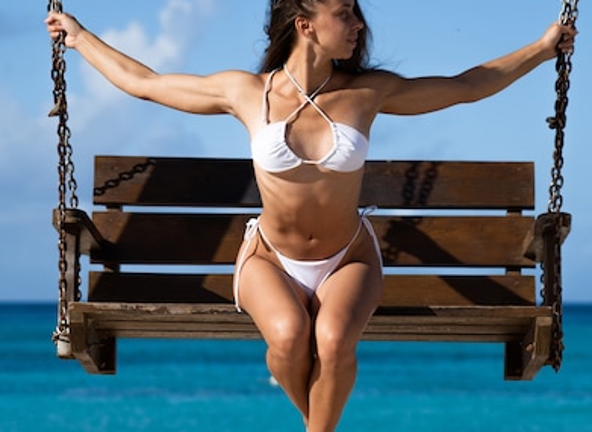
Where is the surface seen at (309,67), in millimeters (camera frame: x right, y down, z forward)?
(47, -515, 4781)

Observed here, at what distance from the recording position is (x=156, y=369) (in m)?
27.8

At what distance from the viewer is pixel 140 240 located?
5.97m

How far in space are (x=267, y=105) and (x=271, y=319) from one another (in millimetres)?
776

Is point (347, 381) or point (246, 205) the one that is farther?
point (246, 205)

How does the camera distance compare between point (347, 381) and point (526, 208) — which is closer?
point (347, 381)

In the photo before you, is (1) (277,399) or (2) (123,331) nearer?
(2) (123,331)

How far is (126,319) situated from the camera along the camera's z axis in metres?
5.01

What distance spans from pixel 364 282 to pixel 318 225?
26 cm

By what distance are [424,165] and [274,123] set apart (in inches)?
59.6

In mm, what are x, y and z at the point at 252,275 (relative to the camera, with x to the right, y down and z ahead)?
(-149, 201, 4698)

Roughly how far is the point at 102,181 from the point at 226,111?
1.26 meters

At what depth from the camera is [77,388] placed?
23.1 meters

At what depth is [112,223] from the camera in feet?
19.6

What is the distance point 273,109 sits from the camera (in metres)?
4.75

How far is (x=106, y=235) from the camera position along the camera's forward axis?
5.99 meters

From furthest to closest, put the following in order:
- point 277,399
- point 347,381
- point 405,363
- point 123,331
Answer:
1. point 405,363
2. point 277,399
3. point 123,331
4. point 347,381

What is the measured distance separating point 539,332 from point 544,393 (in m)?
17.8

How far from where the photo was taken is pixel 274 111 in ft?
15.6

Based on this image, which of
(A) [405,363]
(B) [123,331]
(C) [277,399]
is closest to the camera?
(B) [123,331]

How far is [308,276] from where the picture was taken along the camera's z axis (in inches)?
186

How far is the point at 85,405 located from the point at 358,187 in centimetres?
1583

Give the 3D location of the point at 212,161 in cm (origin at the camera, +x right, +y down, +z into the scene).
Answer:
(-37, -24, 607)
